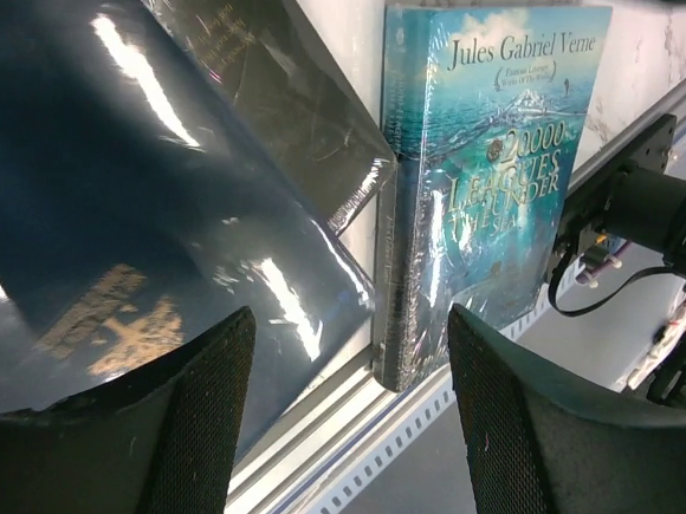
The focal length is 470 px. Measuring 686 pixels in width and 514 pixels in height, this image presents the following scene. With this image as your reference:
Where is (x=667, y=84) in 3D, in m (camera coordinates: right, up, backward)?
(0.294, 0.156, -0.406)

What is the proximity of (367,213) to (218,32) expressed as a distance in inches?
4.88

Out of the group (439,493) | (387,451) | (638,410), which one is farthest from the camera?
(439,493)

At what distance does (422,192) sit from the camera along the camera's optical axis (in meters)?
0.227

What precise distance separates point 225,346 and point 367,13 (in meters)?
0.154

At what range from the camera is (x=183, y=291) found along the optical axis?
15.5cm

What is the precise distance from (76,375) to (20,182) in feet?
0.198

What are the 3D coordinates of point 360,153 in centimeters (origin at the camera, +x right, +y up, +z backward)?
(0.8, 4.6, -20.4)

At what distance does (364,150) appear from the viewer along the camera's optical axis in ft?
0.674

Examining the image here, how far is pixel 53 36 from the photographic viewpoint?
0.121m

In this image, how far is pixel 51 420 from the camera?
0.209ft

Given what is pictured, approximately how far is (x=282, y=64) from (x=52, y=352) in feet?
0.392

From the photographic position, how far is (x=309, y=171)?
19.1 cm

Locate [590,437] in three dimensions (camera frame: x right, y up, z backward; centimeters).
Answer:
(3.1, -2.3, -5.7)

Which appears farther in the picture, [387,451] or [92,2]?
[387,451]

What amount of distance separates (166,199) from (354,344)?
0.572ft

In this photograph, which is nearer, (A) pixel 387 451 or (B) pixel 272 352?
(B) pixel 272 352

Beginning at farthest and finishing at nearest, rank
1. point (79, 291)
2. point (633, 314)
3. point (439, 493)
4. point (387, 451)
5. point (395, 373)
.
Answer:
point (633, 314) > point (439, 493) > point (387, 451) > point (395, 373) > point (79, 291)

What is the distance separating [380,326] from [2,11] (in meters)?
0.221

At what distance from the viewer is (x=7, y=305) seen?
0.127 metres

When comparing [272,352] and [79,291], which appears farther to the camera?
[272,352]

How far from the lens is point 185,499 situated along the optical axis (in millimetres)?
91

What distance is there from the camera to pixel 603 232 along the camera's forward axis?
16.17 inches
